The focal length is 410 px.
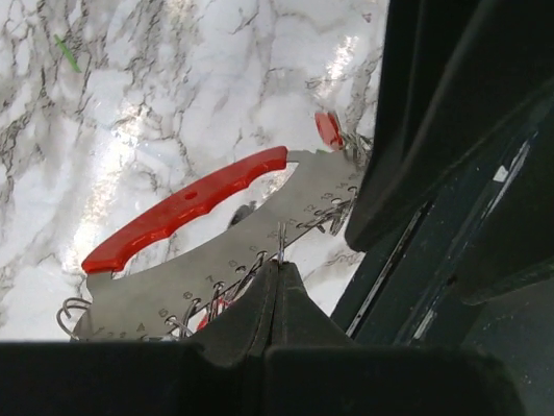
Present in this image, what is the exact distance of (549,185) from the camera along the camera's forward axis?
0.109 metres

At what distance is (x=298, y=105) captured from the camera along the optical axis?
0.341 metres

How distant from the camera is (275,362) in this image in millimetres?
35

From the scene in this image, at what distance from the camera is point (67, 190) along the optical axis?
1.062ft

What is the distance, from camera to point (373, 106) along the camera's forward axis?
353 millimetres

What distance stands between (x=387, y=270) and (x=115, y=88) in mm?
294

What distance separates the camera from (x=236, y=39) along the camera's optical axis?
12.53 inches

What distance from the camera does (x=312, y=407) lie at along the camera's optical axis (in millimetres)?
30

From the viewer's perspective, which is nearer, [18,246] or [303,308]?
[303,308]

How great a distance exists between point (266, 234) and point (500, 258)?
0.276ft

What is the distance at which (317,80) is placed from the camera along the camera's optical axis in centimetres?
33.8

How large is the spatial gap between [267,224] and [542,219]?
0.318ft

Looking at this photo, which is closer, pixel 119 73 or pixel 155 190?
pixel 119 73

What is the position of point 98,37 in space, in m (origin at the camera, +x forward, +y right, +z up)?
(0.300, -0.128, 0.123)

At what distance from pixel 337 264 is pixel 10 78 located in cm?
30.0

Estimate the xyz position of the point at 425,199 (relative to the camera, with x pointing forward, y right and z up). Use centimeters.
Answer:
(9.5, 3.5, 0.2)

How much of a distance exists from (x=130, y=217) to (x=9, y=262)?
99 millimetres

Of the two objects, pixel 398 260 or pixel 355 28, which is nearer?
pixel 355 28

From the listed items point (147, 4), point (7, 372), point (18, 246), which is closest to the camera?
point (7, 372)

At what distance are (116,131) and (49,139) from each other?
0.047 meters

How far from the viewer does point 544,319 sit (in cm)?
45.9

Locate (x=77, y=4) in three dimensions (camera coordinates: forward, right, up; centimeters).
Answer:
(29.3, -13.9, 14.2)

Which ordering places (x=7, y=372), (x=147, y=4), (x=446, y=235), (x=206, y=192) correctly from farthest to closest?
1. (x=446, y=235)
2. (x=147, y=4)
3. (x=206, y=192)
4. (x=7, y=372)
